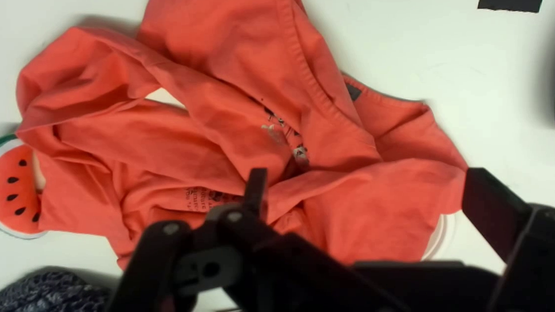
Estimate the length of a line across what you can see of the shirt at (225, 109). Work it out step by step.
Physical size ≈ 37.7 cm
Opposite edges: (21, 114), (427, 105)
Apparent size = √((427 − 21)² + (114 − 105)²) = 406 px
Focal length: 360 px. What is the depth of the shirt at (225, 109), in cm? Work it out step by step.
Distance from the camera = focal length × physical size / apparent size = 360 × 37.7 / 406 = 33.4 cm
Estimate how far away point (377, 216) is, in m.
0.340
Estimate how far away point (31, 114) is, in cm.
33.1
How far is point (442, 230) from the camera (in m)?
0.396
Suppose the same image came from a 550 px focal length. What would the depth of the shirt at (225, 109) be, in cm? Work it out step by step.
Distance from the camera = focal length × physical size / apparent size = 550 × 37.7 / 406 = 51.1 cm
